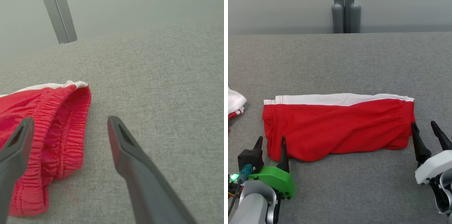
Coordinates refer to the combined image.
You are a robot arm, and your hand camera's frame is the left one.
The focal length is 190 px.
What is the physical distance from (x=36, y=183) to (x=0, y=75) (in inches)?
9.76

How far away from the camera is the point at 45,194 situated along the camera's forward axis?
0.124 m

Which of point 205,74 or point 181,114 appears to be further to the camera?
point 205,74

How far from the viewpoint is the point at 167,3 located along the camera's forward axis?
576 millimetres

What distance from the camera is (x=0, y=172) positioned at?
0.203 ft

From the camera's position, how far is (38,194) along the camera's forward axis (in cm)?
11.4

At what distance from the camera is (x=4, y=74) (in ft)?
0.937

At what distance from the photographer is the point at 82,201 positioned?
134 mm

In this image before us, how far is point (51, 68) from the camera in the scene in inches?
10.59

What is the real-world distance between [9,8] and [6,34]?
3.86 inches

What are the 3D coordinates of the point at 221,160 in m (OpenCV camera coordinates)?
(0.073, 0.033, 0.147)

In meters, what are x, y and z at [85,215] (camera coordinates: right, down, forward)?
(-0.018, 0.072, 0.128)

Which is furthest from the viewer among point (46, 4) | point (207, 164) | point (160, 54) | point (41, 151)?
point (46, 4)

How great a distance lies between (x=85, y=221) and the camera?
0.126 meters

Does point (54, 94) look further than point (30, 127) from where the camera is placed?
Yes

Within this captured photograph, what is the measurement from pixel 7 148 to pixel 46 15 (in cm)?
62.5

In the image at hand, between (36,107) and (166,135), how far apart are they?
0.106m
